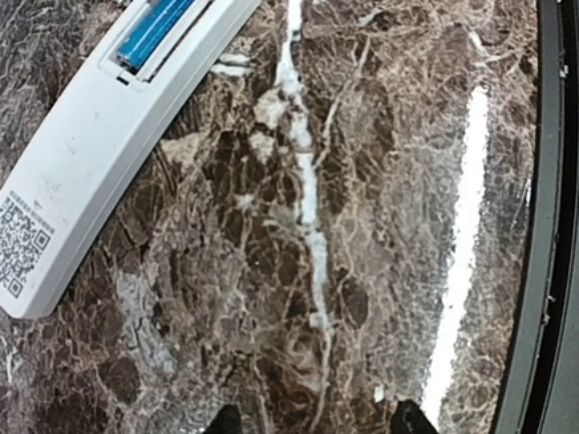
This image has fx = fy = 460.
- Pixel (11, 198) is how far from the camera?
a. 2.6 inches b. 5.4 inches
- b
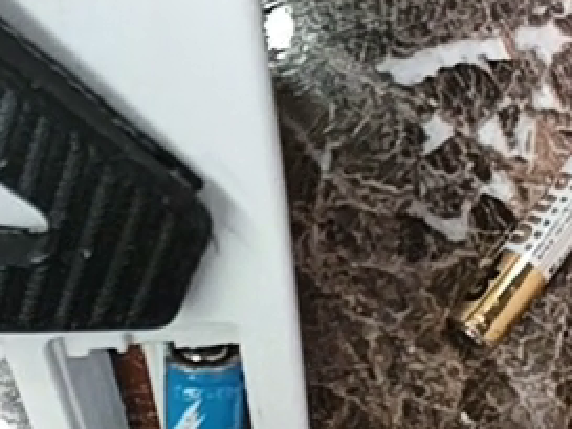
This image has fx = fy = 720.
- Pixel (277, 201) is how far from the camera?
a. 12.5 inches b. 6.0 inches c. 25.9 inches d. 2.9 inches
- d
